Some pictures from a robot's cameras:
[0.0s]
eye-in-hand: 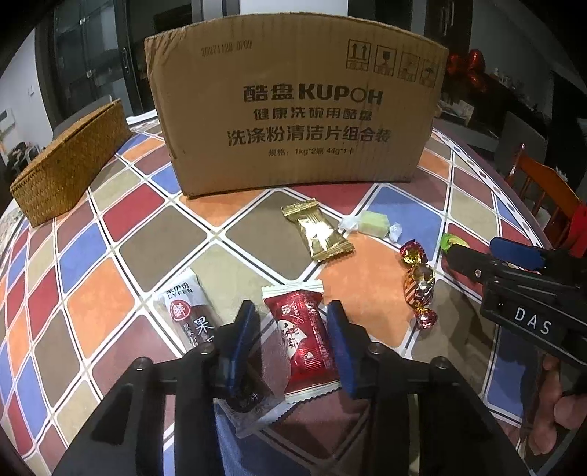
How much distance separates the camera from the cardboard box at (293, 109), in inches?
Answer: 5.5 inches.
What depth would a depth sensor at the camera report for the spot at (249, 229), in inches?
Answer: 6.7 inches.
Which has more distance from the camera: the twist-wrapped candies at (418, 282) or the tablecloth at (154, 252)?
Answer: The tablecloth.
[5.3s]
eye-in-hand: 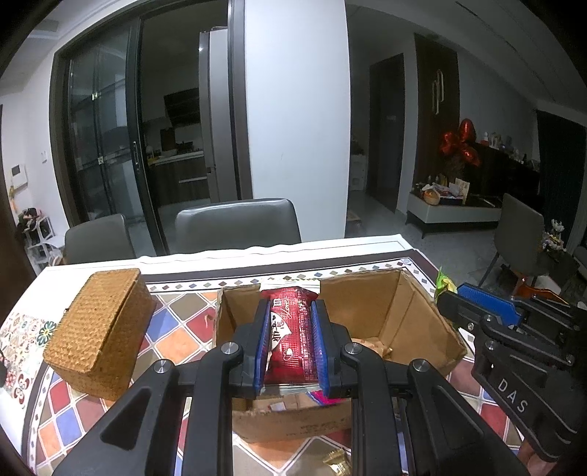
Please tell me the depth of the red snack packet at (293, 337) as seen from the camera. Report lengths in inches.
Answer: 3.9 inches.
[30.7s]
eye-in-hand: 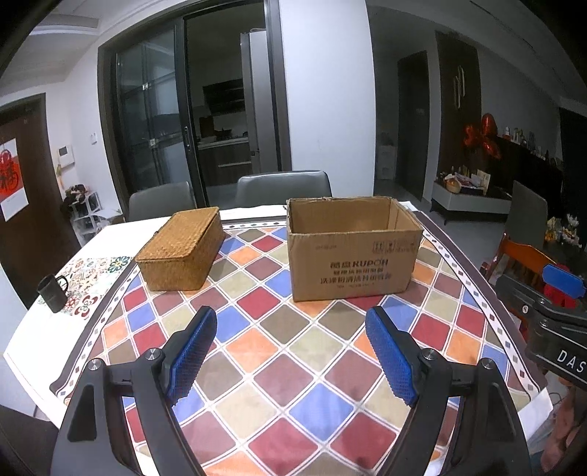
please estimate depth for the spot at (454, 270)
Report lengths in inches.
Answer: 17.9 inches.
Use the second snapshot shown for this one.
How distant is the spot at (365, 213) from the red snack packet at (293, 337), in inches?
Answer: 111.0 inches.
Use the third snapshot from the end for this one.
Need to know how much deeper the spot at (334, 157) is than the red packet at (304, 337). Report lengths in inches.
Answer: 3.0 inches.
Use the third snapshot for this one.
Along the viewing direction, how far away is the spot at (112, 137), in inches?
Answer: 51.4 inches.
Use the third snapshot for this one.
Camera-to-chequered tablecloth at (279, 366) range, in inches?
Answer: 12.4 inches.
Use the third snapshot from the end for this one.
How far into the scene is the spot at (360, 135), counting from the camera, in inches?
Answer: 6.4 inches.
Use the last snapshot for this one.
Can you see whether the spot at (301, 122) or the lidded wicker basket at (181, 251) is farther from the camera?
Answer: The spot at (301, 122).
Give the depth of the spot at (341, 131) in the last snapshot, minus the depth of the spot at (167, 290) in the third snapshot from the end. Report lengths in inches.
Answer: 48.0 inches.
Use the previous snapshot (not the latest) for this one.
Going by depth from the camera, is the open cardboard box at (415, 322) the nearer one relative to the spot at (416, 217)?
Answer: Yep.
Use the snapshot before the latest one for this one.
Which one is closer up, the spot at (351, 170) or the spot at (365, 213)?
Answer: The spot at (365, 213).
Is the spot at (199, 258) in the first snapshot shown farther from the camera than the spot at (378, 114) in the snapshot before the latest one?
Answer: Nope.
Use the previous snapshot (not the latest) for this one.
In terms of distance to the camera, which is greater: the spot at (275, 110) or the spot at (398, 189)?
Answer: The spot at (398, 189).
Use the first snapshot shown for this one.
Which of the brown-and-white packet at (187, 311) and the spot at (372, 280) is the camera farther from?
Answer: The spot at (372, 280).
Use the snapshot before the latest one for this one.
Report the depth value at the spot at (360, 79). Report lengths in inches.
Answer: 102.5 inches.
